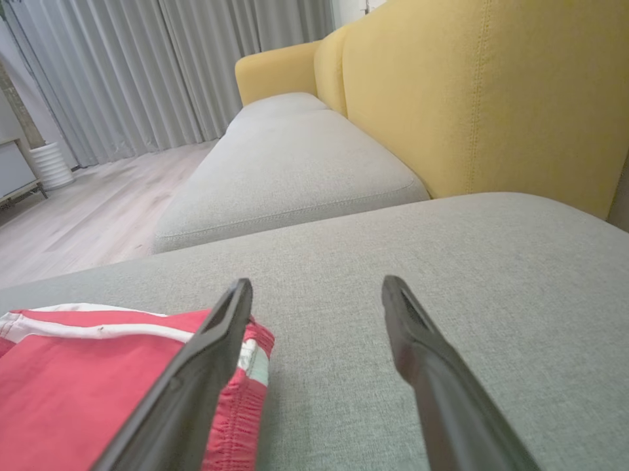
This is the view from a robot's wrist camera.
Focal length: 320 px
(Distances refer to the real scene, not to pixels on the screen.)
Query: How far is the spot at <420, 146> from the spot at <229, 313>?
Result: About 65.3 cm
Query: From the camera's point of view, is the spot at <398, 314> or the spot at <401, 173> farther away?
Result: The spot at <401, 173>
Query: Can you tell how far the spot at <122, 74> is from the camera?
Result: About 327.1 cm
